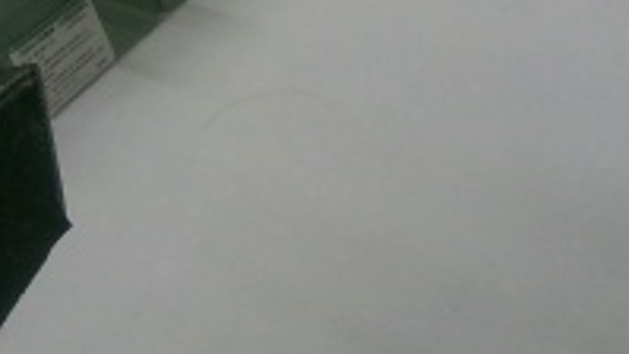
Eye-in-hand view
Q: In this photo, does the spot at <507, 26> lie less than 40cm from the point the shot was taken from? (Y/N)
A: Y
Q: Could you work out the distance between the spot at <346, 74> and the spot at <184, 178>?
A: approximately 6.7cm
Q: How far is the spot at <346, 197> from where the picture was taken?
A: approximately 20.6cm
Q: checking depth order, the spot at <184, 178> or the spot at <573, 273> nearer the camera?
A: the spot at <573, 273>
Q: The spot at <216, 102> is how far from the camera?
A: approximately 24.2cm
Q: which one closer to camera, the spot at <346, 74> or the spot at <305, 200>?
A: the spot at <305, 200>
